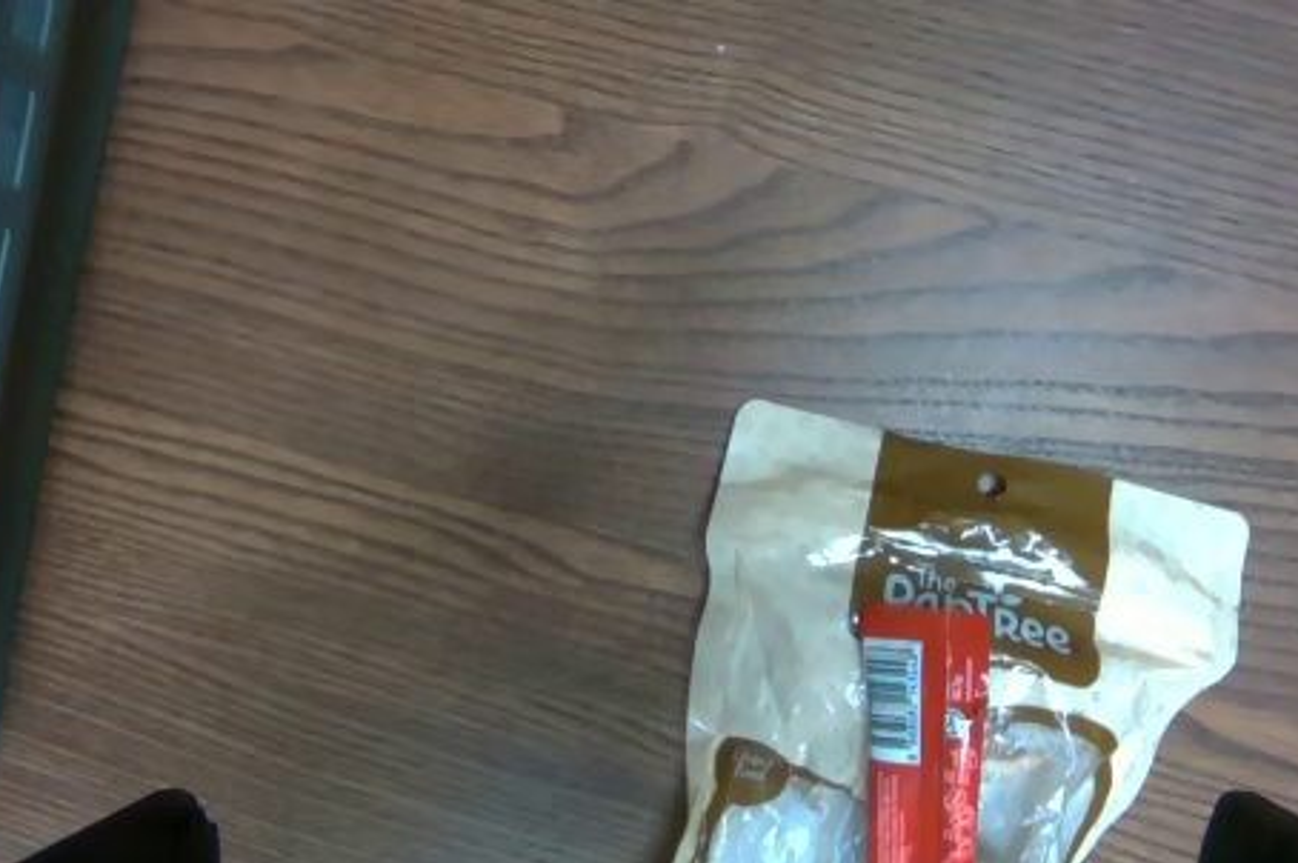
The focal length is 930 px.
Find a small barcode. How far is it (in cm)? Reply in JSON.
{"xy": [890, 655], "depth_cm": 25.0}
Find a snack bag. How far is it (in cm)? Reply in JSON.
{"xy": [870, 518], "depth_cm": 26.5}
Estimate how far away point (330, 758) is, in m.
0.297
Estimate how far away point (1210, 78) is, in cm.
26.7
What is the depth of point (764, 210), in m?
0.277
